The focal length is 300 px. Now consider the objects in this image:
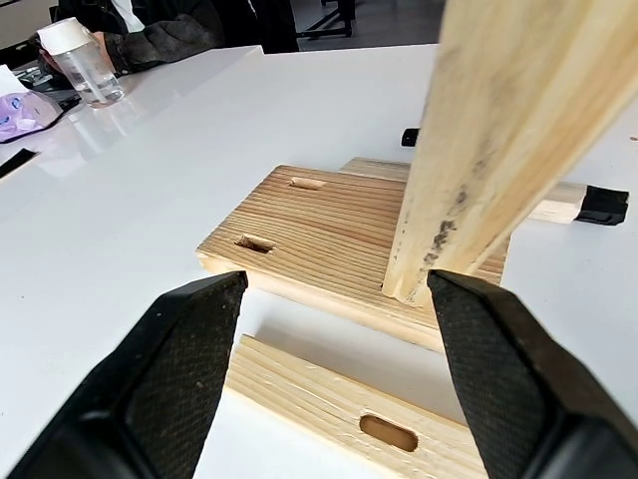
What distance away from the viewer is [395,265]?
16.7cm

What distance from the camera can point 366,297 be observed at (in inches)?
7.80

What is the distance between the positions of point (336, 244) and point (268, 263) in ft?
0.18

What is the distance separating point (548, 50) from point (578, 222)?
0.24 m

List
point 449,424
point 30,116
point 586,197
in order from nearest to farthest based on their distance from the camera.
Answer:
point 449,424 → point 586,197 → point 30,116

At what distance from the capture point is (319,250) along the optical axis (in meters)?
0.23

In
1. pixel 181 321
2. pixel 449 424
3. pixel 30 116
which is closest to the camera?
pixel 181 321

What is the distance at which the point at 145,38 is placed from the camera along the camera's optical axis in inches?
29.64

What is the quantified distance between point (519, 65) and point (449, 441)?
0.16 m

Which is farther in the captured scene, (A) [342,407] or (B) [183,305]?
(A) [342,407]

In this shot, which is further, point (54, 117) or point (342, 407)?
point (54, 117)

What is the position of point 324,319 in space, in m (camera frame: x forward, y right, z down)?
(0.223, -0.002, 0.046)

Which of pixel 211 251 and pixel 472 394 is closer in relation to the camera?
pixel 472 394

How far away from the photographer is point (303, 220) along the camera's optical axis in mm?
255

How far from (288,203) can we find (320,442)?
0.19 metres

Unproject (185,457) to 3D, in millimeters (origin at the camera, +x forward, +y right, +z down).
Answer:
(64, -30, 42)

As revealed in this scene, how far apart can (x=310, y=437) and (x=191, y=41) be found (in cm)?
97.3

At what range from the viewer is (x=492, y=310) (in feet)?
0.22

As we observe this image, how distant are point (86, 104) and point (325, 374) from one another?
0.91 meters

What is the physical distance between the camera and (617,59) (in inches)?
2.82

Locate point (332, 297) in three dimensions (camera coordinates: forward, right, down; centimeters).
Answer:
(20.5, 0.4, 2.7)

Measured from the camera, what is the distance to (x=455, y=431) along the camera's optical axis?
0.15 meters

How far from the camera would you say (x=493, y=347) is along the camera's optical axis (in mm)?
63
